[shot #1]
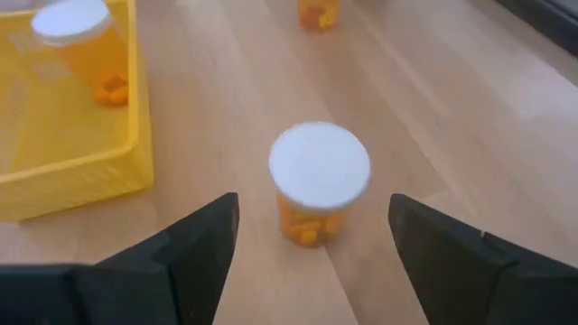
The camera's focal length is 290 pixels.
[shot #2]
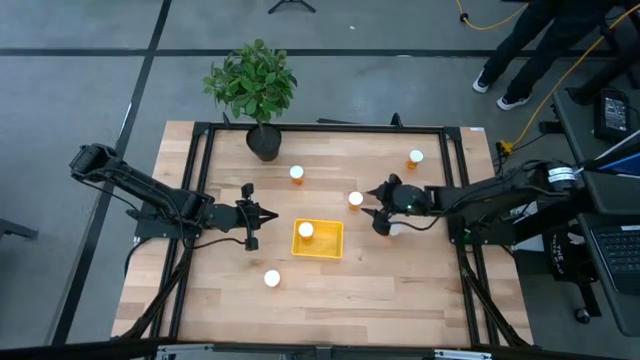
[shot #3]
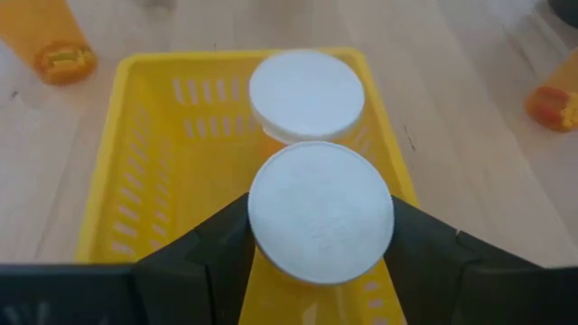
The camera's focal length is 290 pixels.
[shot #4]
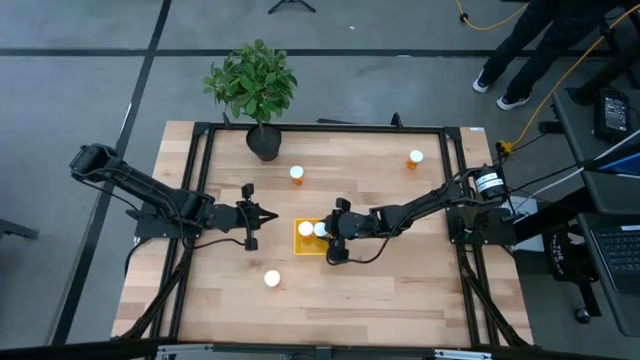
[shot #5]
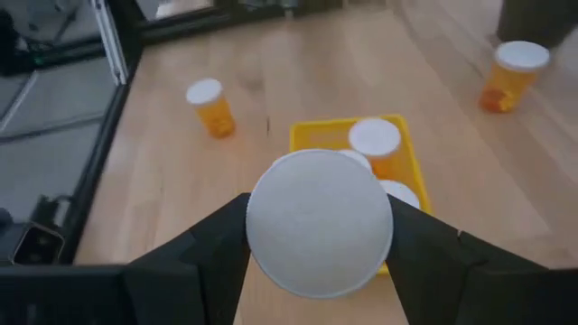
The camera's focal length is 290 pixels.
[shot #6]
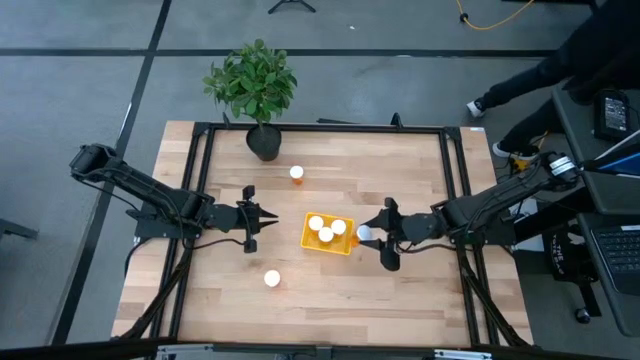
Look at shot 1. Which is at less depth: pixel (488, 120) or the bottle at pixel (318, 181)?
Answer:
I'd say the bottle at pixel (318, 181).
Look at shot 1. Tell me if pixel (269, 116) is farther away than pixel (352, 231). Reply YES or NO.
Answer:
YES
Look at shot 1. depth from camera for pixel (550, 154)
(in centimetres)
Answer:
Around 21.2 cm.
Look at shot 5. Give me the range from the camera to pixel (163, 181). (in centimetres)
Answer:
Roughly 36.0 cm from the viewpoint.
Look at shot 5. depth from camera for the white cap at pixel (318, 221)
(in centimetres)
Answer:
9.2 cm.
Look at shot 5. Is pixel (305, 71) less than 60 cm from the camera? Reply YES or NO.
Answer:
YES
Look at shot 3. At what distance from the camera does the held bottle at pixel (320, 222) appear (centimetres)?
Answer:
Its depth is about 9.1 cm.
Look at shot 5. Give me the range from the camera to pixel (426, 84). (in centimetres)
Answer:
Roughly 39.0 cm from the viewpoint.
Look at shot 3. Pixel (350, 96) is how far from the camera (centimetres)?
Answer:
Estimated at 11.6 cm.
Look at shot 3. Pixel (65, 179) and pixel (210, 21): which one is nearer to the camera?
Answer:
Pixel (65, 179), by the look of it.
